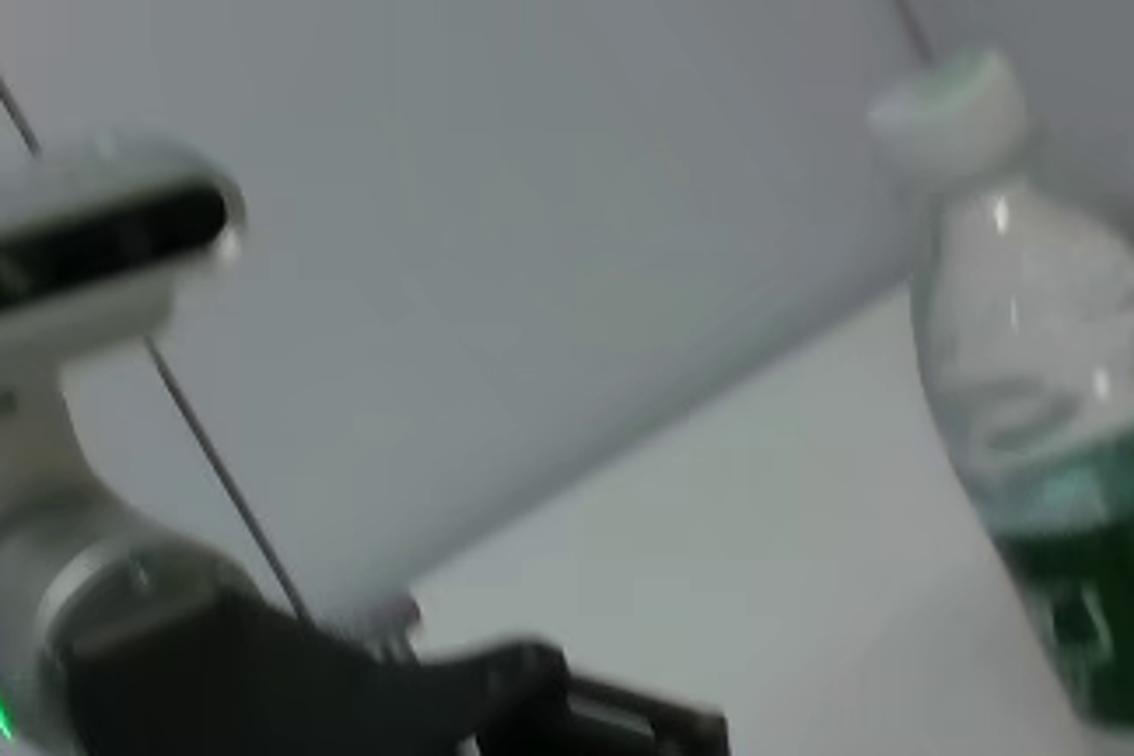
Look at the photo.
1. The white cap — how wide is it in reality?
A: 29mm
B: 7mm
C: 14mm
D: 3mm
A
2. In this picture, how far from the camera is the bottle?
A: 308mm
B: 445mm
B
